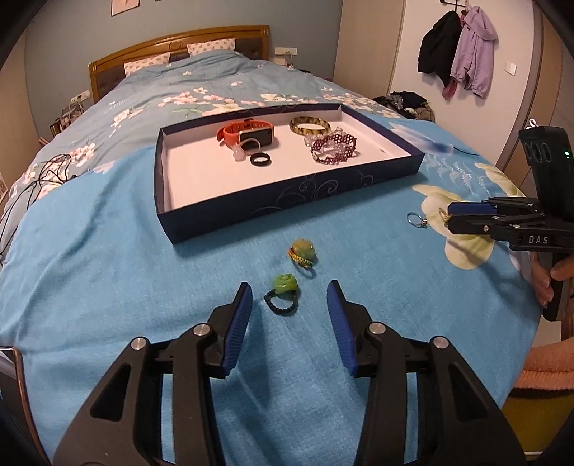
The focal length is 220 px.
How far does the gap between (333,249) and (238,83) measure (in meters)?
1.127

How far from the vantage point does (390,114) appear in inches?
28.45

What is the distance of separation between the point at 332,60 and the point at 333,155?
267.3 cm

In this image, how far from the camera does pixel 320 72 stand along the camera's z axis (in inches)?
83.32

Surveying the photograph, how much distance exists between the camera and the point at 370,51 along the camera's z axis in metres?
1.534

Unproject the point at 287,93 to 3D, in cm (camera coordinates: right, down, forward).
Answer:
(-0.7, -59.7, 82.2)

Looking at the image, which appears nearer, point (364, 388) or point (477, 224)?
point (364, 388)

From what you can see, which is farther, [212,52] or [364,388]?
[212,52]

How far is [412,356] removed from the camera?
63 millimetres

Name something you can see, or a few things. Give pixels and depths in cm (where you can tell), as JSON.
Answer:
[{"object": "black ring", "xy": [260, 158]}, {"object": "bed", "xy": [179, 201]}, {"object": "striped bangle", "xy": [310, 125]}, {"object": "silver ring", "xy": [415, 219]}, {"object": "green bead ring", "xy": [282, 292]}, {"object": "orange watch", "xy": [248, 133], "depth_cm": 23.5}]

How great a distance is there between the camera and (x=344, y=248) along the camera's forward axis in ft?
0.541

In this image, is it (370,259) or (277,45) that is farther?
(277,45)

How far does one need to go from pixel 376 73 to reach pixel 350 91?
46.49 inches

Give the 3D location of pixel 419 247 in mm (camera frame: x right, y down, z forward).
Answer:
(115, 14, 171)

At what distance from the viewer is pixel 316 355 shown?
4.37 inches

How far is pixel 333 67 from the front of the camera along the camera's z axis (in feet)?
6.917

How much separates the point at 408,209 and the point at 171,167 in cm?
26.5

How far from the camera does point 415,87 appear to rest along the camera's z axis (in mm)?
1333
